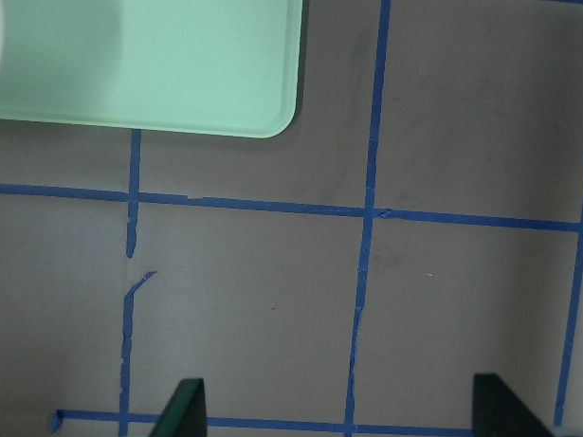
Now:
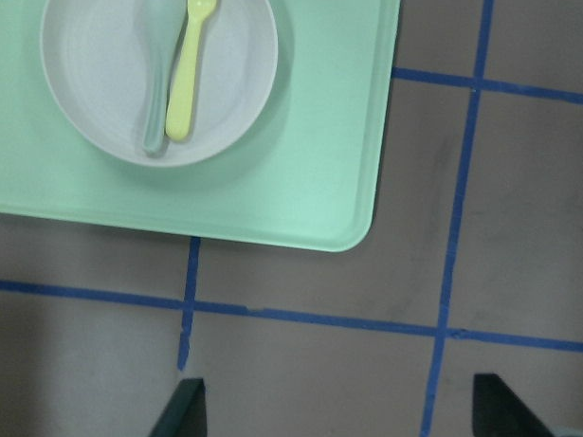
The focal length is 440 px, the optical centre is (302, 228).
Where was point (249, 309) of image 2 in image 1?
[190, 198]
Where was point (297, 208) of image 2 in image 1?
[228, 100]
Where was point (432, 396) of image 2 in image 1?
[364, 273]
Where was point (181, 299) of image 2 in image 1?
[126, 191]
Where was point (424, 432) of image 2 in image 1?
[359, 307]
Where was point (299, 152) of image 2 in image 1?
[226, 48]
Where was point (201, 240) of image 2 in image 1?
[141, 135]
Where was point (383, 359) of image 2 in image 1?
[317, 240]
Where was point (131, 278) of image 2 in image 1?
[78, 173]
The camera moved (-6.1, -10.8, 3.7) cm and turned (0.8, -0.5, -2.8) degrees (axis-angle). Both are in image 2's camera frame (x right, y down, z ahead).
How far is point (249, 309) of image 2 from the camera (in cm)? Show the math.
Match in image 1: (190, 198)
Lens distortion: small
With the camera's turn undone = (190, 198) rotated by (-0.8, 0.5, 2.8) degrees = (196, 199)
Parallax in y = 199 - 309 = -110 px
Pixels from centre = 199 - 228 = -29 px
Depth = (focal length · move down - pixels from centre · move ahead) / parallax = (440 · (-10.8) - (-29) · 3.7) / (-110) = (-4752 - (-107.3)) / (-110) = -4644.7 / (-110) = 42.2 cm
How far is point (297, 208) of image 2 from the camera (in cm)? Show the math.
Match in image 1: (228, 100)
Lens distortion: small
With the camera's turn undone = (228, 100) rotated by (-0.8, 0.5, 2.8) degrees = (238, 103)
Parallax in y = 103 - 208 = -105 px
Pixels from centre = 103 - 228 = -125 px
Depth = (focal length · move down - pixels from centre · move ahead) / parallax = (440 · (-10.8) - (-125) · 3.7) / (-105) = (-4752 - (-462.5)) / (-105) = -4289.5 / (-105) = 40.9 cm
